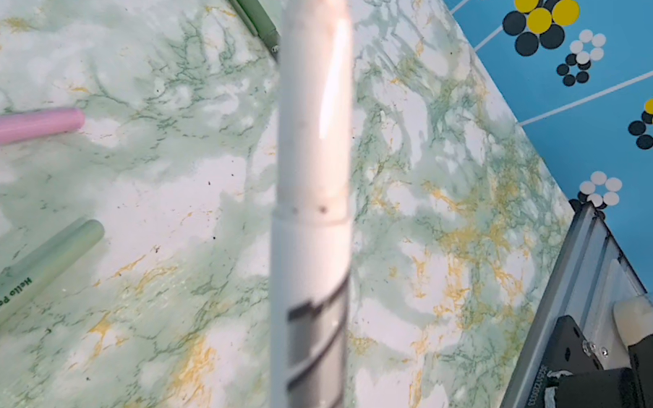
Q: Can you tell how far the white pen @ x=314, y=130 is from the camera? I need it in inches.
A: 2.1 in
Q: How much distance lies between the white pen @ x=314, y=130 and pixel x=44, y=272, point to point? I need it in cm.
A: 19.2 cm
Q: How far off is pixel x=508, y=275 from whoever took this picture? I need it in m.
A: 0.463 m
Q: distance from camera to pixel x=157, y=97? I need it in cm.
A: 27.6 cm
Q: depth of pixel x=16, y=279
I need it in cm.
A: 19.1 cm
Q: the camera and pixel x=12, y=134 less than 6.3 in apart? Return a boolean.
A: false
